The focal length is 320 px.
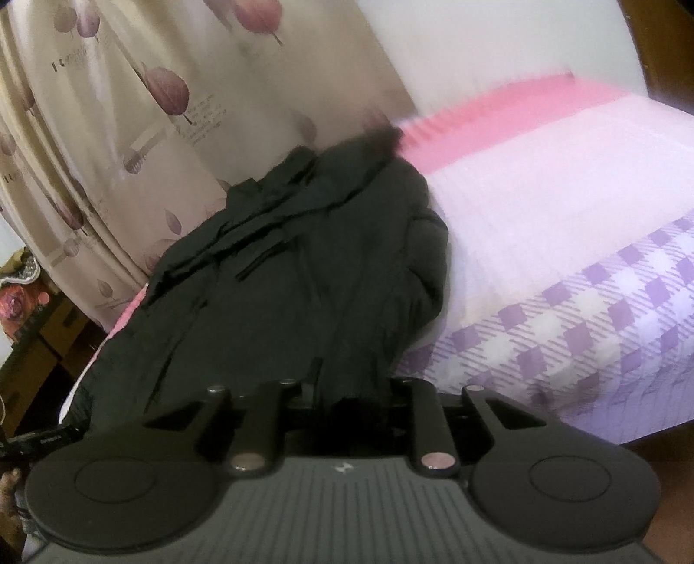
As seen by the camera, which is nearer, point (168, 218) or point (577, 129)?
point (577, 129)

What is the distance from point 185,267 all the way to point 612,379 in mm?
542

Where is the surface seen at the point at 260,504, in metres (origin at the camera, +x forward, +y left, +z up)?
(0.044, 0.014, -0.035)

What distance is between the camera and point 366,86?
0.579 m

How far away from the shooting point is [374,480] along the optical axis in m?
0.051

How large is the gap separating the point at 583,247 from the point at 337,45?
60.8cm

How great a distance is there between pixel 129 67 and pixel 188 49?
21.4 cm

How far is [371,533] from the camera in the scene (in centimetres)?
3.9

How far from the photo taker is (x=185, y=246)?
1.737ft

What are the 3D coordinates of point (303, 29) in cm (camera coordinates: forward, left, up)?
(49.3, 8.3, 51.3)

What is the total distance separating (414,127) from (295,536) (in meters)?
0.660

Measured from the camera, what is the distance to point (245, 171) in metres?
0.728

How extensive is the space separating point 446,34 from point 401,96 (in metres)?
0.178

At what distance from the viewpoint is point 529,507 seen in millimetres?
39

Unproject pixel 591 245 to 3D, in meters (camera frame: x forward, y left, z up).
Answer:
(0.153, -0.146, 0.026)

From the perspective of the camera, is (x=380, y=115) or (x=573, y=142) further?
(x=380, y=115)

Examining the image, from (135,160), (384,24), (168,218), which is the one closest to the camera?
(384,24)

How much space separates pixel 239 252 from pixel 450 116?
45.2 cm

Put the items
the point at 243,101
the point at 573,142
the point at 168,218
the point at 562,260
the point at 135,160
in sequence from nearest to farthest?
the point at 562,260 < the point at 573,142 < the point at 243,101 < the point at 135,160 < the point at 168,218

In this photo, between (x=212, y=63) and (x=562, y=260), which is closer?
(x=562, y=260)

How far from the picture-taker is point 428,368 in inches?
6.16

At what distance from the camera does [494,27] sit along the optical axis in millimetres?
455

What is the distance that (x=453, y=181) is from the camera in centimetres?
31.0
